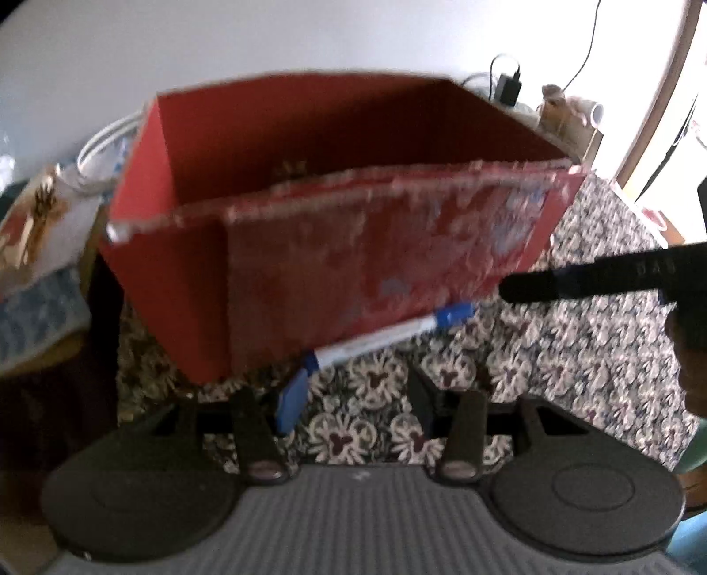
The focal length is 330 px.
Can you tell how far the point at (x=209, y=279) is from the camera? About 12.6cm.
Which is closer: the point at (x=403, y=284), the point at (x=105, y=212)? The point at (x=403, y=284).
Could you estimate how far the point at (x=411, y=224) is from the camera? About 15.1cm.
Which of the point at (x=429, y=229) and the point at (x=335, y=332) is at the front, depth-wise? The point at (x=429, y=229).
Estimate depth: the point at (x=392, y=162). About 34.3cm.
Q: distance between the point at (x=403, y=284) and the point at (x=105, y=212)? About 35.4cm.
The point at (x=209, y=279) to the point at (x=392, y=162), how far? About 27.5cm.
